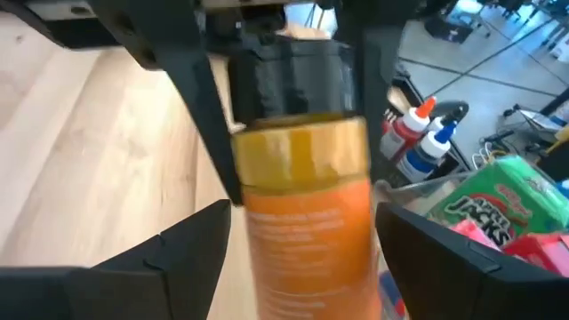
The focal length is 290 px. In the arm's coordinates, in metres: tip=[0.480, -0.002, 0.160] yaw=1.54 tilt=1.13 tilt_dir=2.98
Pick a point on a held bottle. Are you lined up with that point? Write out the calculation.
Held bottle: at (306, 204)
Where the gripper would land if it went straight down: (310, 210)
Error right in the picture ≈ -0.009 m
Error up in the picture ≈ -0.011 m (measured parallel to the ground, though from here the point appears above the landing spot)
Picture right, in the arm's axes = (cos(yaw), sin(yaw)) = (cos(1.54), sin(1.54)) = (0.031, 1.000)
Picture up, in the arm's axes = (-sin(yaw), cos(yaw)) = (-1.000, 0.031)
Move = error right · picture right + error up · picture up = -0.009 · (0.031, 1.000) + (-0.011) · (-1.000, 0.031) = (0.011, -0.009) m
Goal = tip + move = (0.480, -0.002) + (0.011, -0.009) = (0.491, -0.011) m
Length of the move = √(0.011² + (-0.009)²) = 0.014 m
Lined up (within 0.02 m)? 0.014 < 0.02, so yes
